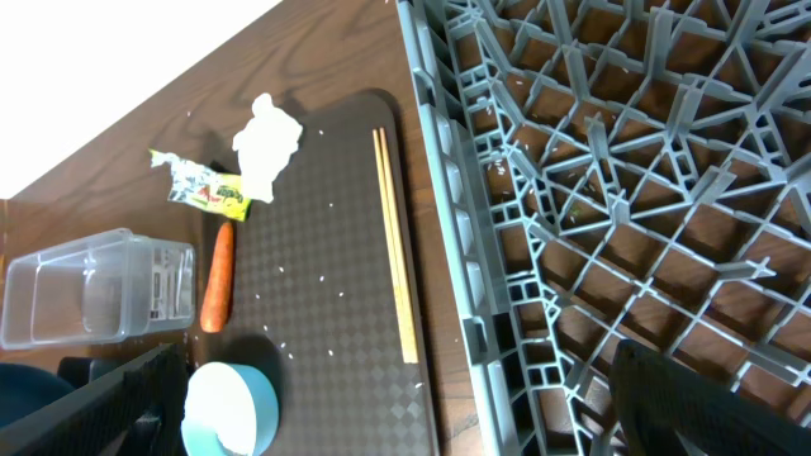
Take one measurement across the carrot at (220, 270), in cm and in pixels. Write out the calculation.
Real size: about 13.6 cm
Opposite edges: (211, 331), (228, 221)
Apparent size = sqrt((228 - 211)^2 + (331 - 221)^2) = 111 px
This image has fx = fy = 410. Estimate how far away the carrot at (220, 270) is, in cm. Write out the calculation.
Depth = focal length * real size / apparent size = 410 * 13.6 / 111 = 50.2 cm
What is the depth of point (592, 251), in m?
0.323
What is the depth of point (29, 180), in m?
0.836
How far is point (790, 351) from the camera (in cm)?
26.2
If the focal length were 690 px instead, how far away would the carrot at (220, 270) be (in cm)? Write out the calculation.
Depth = focal length * real size / apparent size = 690 * 13.6 / 111 = 84.5 cm
